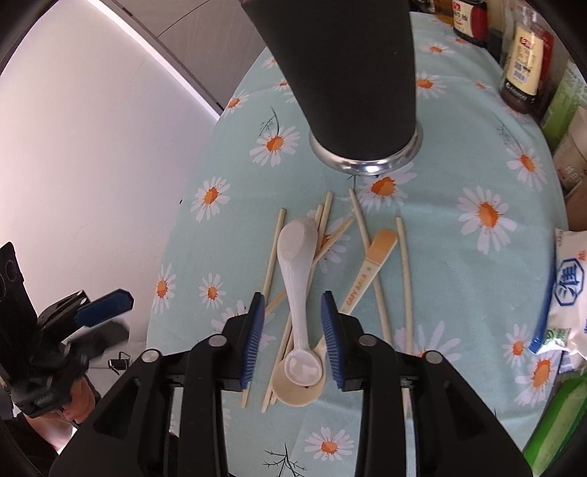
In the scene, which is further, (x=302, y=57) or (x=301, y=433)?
(x=301, y=433)

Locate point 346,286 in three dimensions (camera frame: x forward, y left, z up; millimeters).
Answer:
(168, -43, -33)

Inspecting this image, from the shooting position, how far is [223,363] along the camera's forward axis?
0.070m

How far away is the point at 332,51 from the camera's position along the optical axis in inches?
3.48

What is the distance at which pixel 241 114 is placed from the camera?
29.0 cm

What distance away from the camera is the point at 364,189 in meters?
0.184

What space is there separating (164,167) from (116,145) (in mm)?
393

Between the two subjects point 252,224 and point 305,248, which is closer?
point 305,248

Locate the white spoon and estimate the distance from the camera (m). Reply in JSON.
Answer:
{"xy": [295, 271], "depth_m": 0.163}

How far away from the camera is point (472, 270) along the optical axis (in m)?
0.130

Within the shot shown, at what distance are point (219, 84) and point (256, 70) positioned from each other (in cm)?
119.6

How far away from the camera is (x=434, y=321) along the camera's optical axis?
13.3 cm

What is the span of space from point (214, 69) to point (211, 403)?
157.7 cm

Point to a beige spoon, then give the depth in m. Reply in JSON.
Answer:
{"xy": [371, 264], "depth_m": 0.156}

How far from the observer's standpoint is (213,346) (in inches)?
2.86

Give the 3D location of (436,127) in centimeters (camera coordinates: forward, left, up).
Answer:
(17.1, -14.8, 11.9)

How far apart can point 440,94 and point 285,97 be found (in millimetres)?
205

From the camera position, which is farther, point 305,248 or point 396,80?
point 305,248

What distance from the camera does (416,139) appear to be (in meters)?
0.171

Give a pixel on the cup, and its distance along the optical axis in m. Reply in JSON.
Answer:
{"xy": [352, 73], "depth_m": 0.101}
